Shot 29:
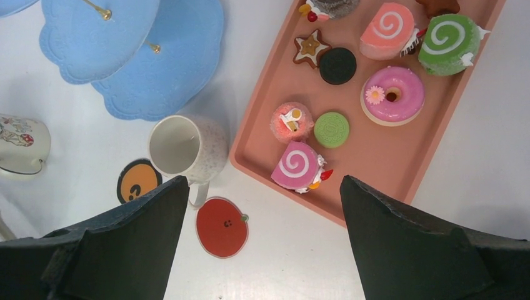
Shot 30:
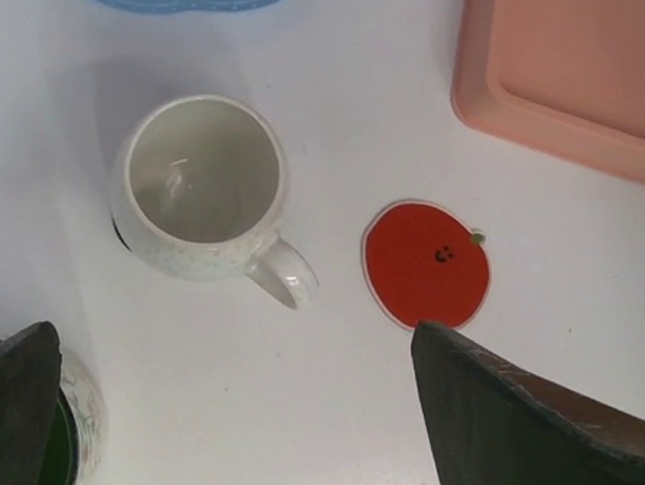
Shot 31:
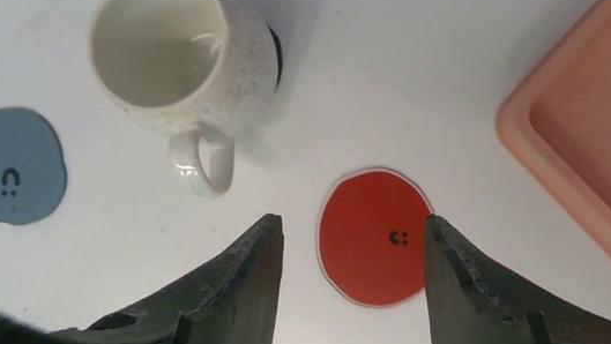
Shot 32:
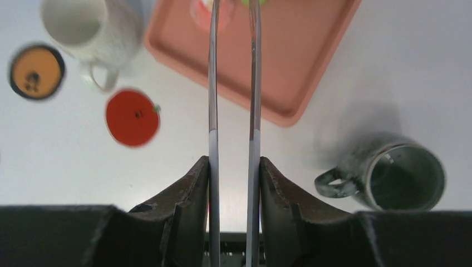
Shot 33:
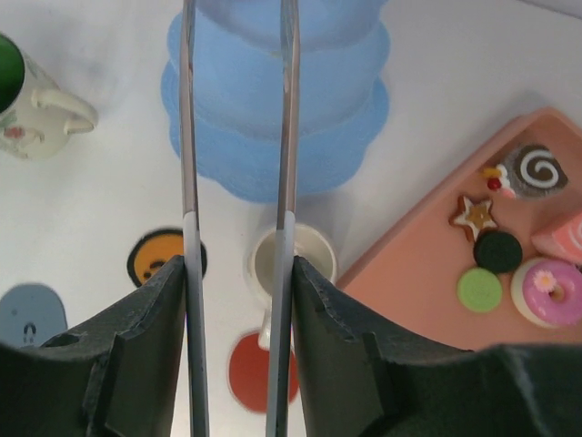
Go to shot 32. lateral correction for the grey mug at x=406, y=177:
0.216 m to the right
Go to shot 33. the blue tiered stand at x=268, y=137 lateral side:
right
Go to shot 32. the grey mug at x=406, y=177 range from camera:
0.301 m
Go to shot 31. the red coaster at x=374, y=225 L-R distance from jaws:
0.012 m to the right
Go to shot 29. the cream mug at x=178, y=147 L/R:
left
